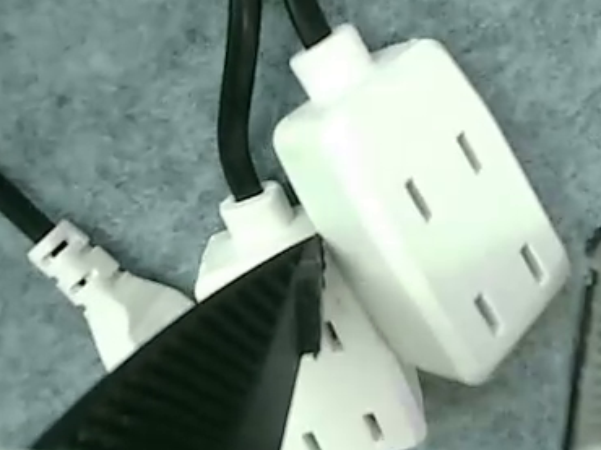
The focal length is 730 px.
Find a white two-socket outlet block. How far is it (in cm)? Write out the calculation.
Pixel: (410, 182)
Edges: (324, 40), (511, 349)
Span in pixels = sqrt((511 - 324)**2 + (349 - 40)**2) = 361 px
Real span ~ 5.4 cm
Depth = focal length * real span / span in pixels = 730 * 5.4 / 361 = 10.9 cm
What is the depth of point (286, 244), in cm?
12.3
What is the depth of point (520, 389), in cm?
15.8
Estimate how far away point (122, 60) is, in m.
0.123
